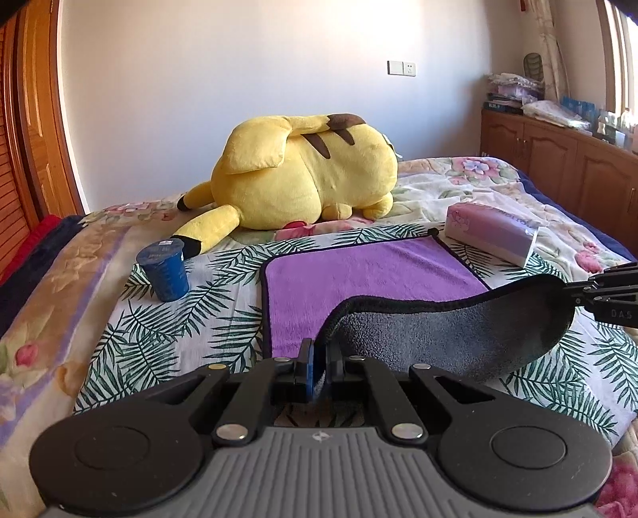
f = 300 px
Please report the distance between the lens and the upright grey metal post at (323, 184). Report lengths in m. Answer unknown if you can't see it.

unknown

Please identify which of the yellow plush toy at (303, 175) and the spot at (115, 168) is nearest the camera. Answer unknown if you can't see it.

the yellow plush toy at (303, 175)

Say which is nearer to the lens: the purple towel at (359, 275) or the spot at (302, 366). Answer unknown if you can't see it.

the spot at (302, 366)

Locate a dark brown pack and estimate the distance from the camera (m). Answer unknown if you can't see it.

unknown

